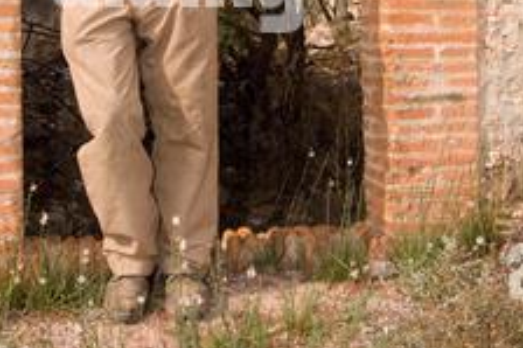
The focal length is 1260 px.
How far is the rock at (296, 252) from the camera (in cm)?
457.0
